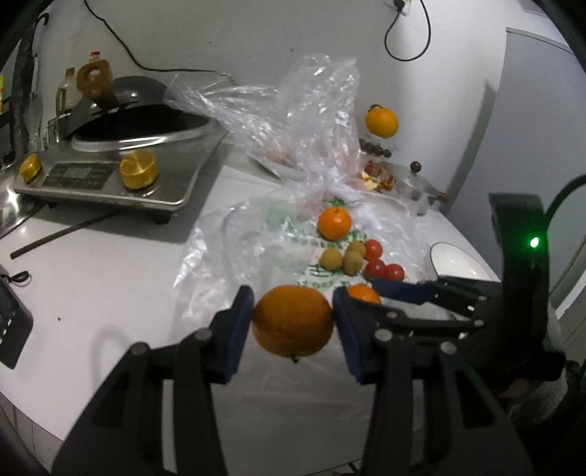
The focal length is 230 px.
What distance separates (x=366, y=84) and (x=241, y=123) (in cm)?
45.6

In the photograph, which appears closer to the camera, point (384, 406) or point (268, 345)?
point (384, 406)

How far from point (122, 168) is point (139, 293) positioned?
116 mm

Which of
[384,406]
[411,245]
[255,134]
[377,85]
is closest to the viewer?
[384,406]

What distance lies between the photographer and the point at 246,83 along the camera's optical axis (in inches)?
19.83

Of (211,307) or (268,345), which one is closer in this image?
(268,345)

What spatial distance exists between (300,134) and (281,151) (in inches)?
1.91

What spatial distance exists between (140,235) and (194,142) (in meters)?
0.15

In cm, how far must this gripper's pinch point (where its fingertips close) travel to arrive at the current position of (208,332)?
6.4

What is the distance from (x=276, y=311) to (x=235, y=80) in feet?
2.04

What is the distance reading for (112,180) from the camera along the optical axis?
6.86 inches

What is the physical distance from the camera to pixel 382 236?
1.096 ft

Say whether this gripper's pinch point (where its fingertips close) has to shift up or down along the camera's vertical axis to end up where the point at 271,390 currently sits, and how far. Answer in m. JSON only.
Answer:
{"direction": "down", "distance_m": 0.074}

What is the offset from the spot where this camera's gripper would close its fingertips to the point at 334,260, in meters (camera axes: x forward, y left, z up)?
(0.115, -0.048, 0.008)

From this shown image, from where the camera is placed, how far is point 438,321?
10.9 cm

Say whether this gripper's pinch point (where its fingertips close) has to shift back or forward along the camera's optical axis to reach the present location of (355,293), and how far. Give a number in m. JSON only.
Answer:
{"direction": "forward", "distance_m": 0.060}

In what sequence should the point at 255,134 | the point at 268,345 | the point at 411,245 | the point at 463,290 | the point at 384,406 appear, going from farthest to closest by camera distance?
the point at 255,134 → the point at 411,245 → the point at 463,290 → the point at 268,345 → the point at 384,406

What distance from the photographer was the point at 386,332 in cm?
7.5

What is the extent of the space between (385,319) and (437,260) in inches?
9.54

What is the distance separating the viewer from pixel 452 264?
31.5 cm

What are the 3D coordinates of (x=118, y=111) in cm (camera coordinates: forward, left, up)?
(24.3, 28.6, 20.6)

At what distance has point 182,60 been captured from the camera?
0.41 meters

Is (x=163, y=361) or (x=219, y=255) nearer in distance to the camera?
(x=163, y=361)

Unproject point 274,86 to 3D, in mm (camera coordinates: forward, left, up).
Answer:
(522, 47, 418)

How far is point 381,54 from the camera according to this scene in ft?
1.58

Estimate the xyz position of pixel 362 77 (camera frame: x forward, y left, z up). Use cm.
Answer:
(53.4, -21.5, 48.6)

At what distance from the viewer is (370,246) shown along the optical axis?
0.922ft
